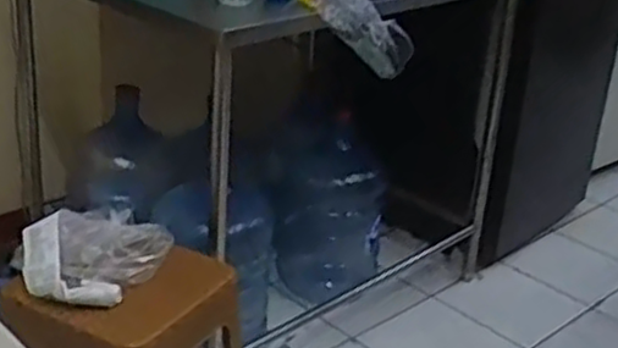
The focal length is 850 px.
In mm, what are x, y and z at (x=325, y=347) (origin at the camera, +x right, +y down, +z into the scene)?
(36, 374, 1842)

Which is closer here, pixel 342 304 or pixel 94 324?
pixel 94 324

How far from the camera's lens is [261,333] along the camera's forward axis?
1799 mm

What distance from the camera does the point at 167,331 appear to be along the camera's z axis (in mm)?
1238

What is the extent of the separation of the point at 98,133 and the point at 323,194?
52.8cm

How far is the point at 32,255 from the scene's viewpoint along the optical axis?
47.61 inches

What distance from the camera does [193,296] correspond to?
4.281ft

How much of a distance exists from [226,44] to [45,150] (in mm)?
723

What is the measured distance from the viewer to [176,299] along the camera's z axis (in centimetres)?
128.4

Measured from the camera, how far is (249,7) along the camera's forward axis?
57.86 inches

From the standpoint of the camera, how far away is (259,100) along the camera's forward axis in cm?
191.0

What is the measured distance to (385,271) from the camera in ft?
6.479

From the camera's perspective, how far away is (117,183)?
6.036ft

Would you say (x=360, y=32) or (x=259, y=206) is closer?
(x=360, y=32)

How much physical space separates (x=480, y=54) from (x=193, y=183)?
888 millimetres

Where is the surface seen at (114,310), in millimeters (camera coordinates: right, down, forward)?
(-275, 193, 1206)

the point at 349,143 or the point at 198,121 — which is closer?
the point at 198,121

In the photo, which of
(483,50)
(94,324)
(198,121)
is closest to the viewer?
(94,324)

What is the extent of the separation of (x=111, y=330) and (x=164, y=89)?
59.3cm

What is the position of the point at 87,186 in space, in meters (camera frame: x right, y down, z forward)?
(-0.493, 0.027, 1.892)

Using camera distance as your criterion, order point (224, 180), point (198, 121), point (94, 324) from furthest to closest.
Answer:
1. point (198, 121)
2. point (224, 180)
3. point (94, 324)

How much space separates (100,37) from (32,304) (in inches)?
30.83

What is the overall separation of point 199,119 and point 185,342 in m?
0.465
